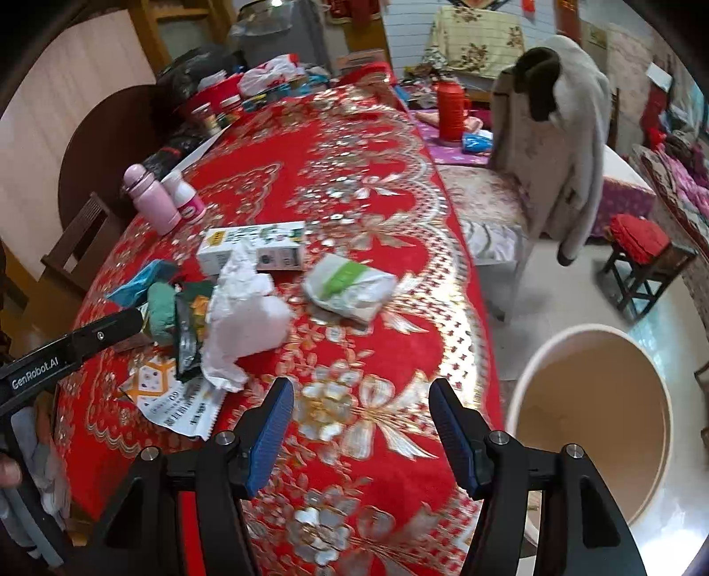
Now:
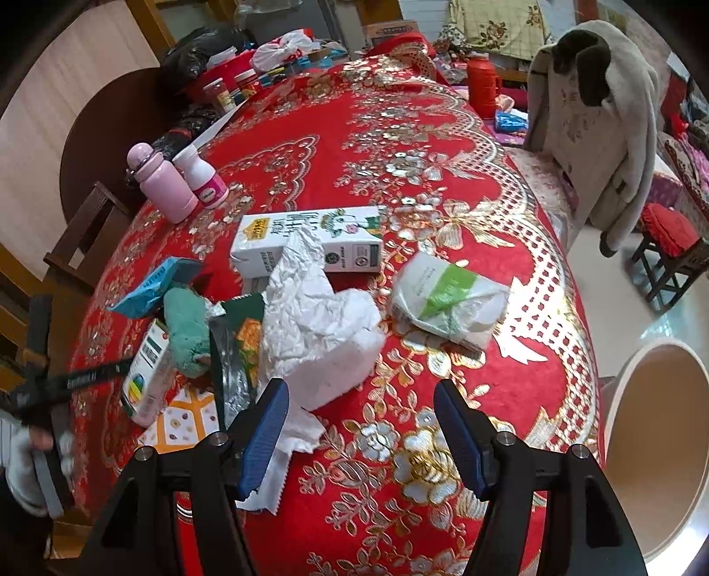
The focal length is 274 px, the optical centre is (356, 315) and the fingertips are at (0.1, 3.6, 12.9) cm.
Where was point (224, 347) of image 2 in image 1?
[183, 317]
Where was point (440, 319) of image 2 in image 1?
[333, 299]
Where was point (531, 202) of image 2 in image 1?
[443, 211]
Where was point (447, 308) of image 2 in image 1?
[338, 291]
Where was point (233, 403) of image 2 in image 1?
[188, 360]
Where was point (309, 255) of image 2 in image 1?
[247, 256]
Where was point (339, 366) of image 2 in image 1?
[251, 324]
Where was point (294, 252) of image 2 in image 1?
[238, 254]
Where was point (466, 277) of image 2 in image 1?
[359, 269]
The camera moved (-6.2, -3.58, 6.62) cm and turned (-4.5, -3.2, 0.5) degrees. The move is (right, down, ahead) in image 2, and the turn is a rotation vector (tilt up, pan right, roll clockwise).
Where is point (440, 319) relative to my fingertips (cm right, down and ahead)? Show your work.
Match in image 1: (333, 299)
Lens distortion: small
Without the rotation = (333, 299) rotated by (4.5, 3.2, -0.5) degrees = (348, 277)
Shift in x = 348 - 440 = -92 px
Pixels from centre = 348 - 356 = -8 px
Depth = (focal length × move right - pixels from centre × move ahead) / shift = (274 × (-6.2) - (-8) × 6.62) / (-92) = (-1698.8 - (-52.96)) / (-92) = -1645.84 / (-92) = 17.9 cm
Right of the camera ≈ 5.7 cm
Down from the camera ≈ 0.3 cm
From the fingertips = (right, down, depth) - fingertips = (5.7, 0.3, 17.9) - (0.1, 3.6, 12.9) = (5.6, -3.3, 5.0) cm
Between the fingers? no
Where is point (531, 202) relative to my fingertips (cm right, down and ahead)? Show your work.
Match in image 1: (443, 211)
Lens distortion: too large to triangulate
Estimated depth ≈ 22.8 cm
Right of the camera ≈ 18.5 cm
Down from the camera ≈ -11.9 cm
From the fingertips = (right, down, depth) - fingertips = (18.5, -11.9, 22.8) - (0.1, 3.6, 12.9) = (18.4, -15.5, 9.9) cm
Between the fingers? no
